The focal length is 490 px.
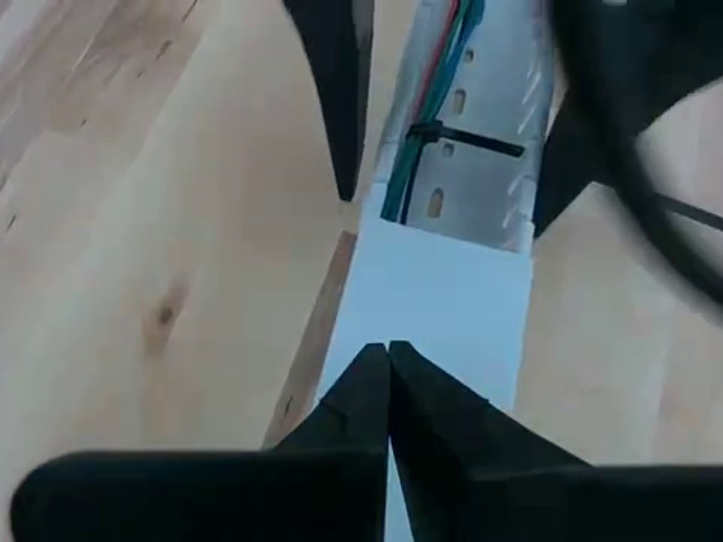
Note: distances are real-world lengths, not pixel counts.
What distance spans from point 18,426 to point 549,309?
0.637 feet

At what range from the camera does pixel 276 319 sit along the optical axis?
0.585 feet

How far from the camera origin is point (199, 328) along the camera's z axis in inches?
6.89

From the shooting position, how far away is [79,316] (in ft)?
0.566

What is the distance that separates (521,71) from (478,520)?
12.5cm

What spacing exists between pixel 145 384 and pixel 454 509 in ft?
0.448

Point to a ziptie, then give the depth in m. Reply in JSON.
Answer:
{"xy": [482, 142], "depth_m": 0.138}

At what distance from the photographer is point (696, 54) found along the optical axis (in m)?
0.122

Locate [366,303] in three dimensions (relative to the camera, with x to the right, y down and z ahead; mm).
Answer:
(1, 8, 124)

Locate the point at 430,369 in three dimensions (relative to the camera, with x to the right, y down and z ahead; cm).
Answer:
(1.2, 1.8, 9.0)

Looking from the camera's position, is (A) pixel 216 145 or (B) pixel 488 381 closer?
(B) pixel 488 381

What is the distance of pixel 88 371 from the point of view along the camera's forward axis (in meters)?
0.167

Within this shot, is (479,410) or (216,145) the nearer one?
(479,410)

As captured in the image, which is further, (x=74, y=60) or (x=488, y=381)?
(x=74, y=60)

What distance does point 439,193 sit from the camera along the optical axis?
13.4 cm

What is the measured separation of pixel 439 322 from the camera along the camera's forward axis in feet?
0.405

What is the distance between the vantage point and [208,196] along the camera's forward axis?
191 millimetres

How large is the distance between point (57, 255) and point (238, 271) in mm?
69
